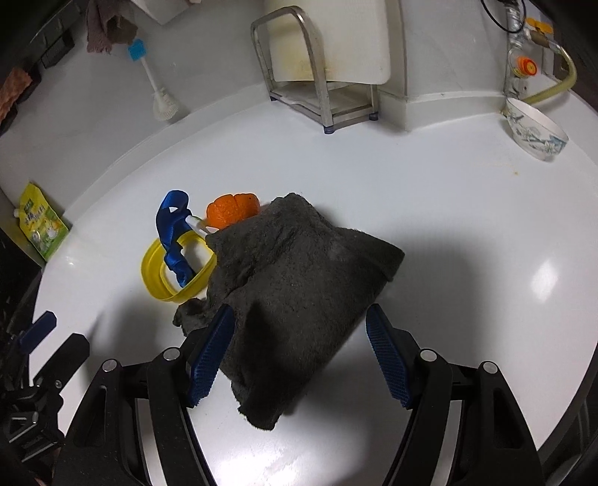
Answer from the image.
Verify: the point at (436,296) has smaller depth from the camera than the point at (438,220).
Yes.
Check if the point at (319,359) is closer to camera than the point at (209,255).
Yes.
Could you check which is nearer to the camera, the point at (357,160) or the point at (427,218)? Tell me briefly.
Going with the point at (427,218).
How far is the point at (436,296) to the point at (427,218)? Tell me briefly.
I get 2.5 in.
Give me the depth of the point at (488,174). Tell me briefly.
Maybe 6.8 in.
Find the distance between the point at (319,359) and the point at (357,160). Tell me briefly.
7.3 in or so.
